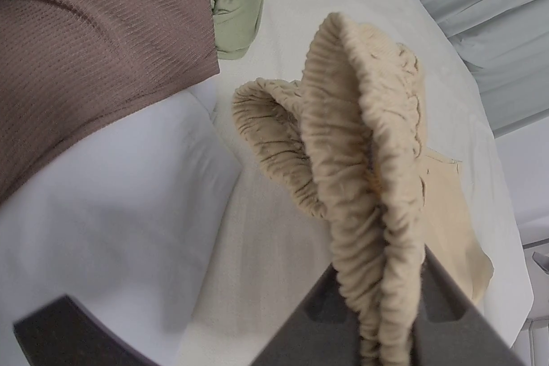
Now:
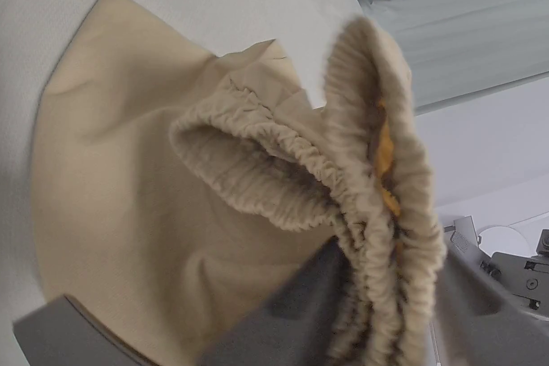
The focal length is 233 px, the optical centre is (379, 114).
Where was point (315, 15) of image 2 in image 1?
[440, 85]
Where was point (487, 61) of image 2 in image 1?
out of view
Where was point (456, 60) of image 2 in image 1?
[544, 75]
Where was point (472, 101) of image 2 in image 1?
out of view
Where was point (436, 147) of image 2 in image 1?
[535, 159]
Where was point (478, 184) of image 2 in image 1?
out of view
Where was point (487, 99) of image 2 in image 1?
out of view
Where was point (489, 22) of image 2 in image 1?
out of view
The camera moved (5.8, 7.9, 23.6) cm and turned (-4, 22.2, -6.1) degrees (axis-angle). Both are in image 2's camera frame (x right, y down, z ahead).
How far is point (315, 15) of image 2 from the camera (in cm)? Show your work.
Match in image 1: (440, 85)
Lens distortion: too large to triangulate
Depth by eye ≈ 45.9 cm
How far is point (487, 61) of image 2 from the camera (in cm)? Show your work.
Match in image 1: out of view, so can't triangulate
Depth by eye ≈ 167.5 cm
